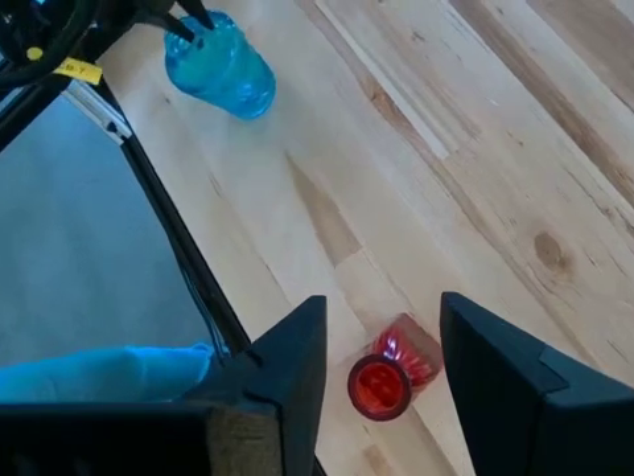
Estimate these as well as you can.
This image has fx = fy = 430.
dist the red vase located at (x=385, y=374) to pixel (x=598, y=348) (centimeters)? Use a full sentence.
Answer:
As the crow flies, the red vase located at (x=385, y=374) to pixel (x=598, y=348) is 17.3 centimetres.
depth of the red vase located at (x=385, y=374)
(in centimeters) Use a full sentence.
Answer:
The red vase located at (x=385, y=374) has a depth from the camera of 24.6 centimetres.
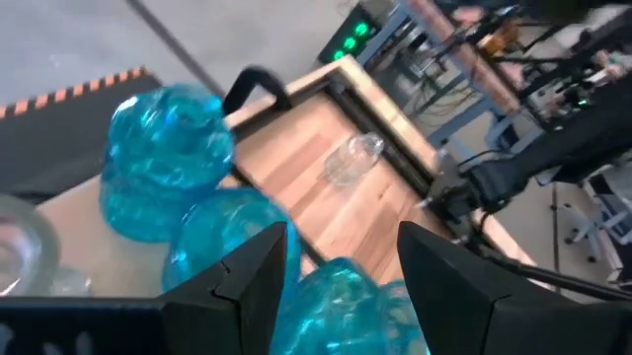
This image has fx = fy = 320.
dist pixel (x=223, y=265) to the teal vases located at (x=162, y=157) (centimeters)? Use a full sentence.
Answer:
As the crow flies, pixel (x=223, y=265) to the teal vases located at (x=162, y=157) is 10.5 centimetres.
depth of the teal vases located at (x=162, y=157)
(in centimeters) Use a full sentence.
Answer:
The teal vases located at (x=162, y=157) has a depth from the camera of 15.6 centimetres.
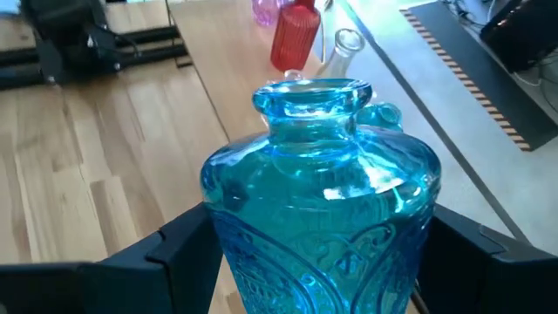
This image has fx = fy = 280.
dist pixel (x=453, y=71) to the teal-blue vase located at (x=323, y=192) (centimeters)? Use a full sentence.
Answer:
As the crow flies, pixel (x=453, y=71) to the teal-blue vase located at (x=323, y=192) is 252.4 centimetres.
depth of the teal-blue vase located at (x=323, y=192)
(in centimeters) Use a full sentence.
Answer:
The teal-blue vase located at (x=323, y=192) has a depth from the camera of 6.4 centimetres.
